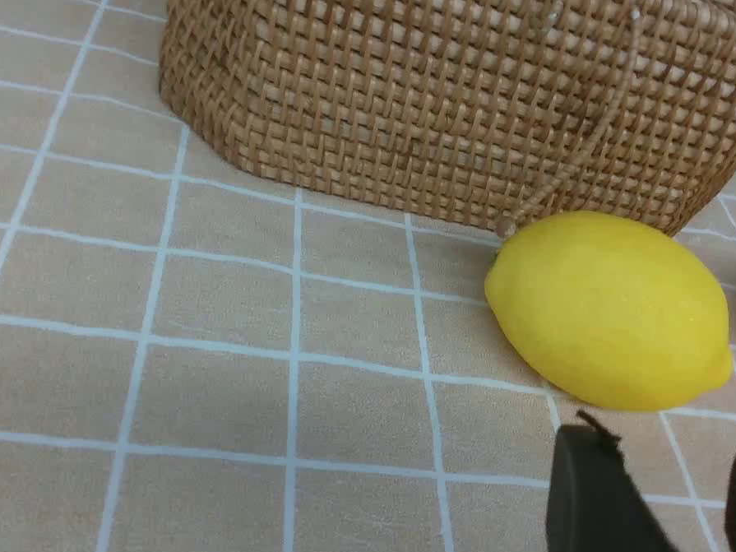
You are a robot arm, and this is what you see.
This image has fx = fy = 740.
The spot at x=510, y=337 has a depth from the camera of 26.5cm.
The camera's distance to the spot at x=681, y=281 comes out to 25.1cm.
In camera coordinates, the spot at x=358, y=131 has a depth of 28.7cm.
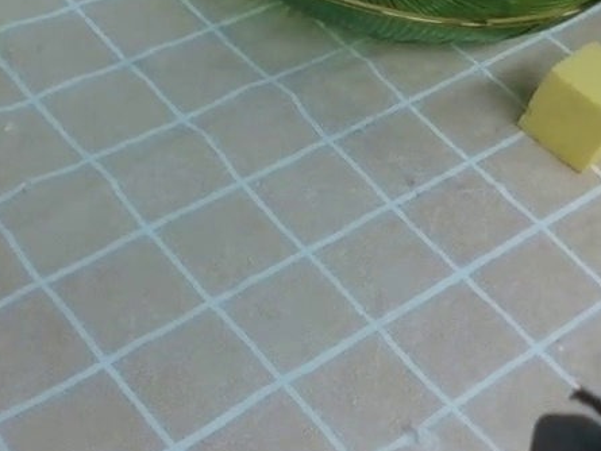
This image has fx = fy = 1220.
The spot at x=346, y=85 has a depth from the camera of 53.6cm.
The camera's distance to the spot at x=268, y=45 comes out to 54.1cm.
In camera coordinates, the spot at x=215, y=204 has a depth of 47.3cm.
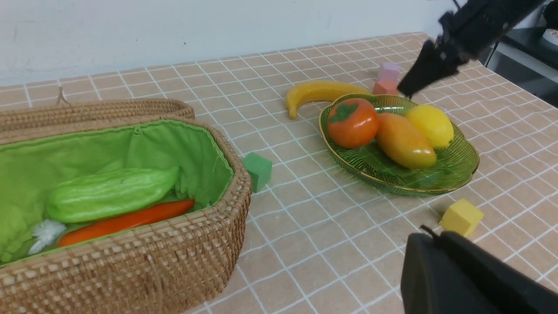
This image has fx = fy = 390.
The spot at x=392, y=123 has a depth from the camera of 60.1cm.
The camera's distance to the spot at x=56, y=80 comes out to 68.0cm.
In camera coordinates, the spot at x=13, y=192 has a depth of 38.5cm.
